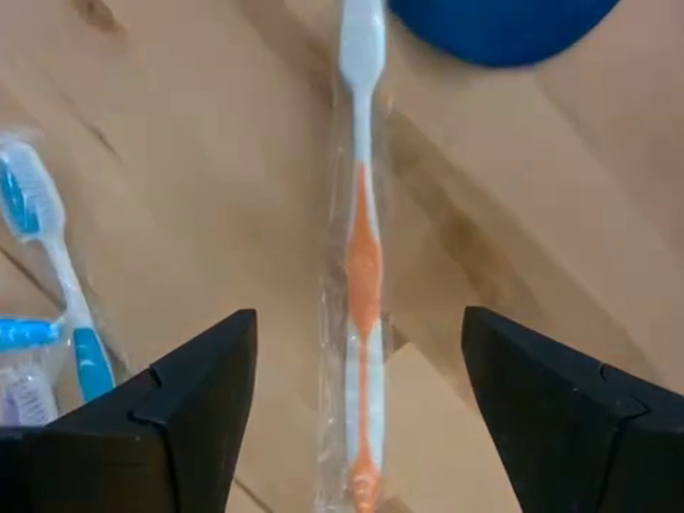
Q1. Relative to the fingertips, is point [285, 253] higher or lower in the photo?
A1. higher

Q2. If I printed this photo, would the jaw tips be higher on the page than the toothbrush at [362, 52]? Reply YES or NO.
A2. NO

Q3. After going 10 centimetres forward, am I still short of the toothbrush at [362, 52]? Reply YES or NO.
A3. NO

